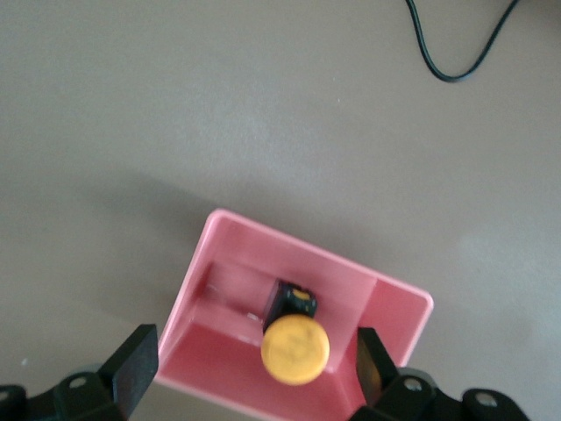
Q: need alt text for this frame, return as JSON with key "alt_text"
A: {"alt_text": "Wrist view of a pink bin holding a round yellow object and a small black item, with black gripper fingers at the bottom and a dark cable at the top right"}
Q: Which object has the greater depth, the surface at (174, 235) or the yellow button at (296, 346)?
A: surface at (174, 235)
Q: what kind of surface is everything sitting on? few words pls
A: Plain, smooth grey surface
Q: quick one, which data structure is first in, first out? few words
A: A queue
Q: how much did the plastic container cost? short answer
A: Can't tell from a photo
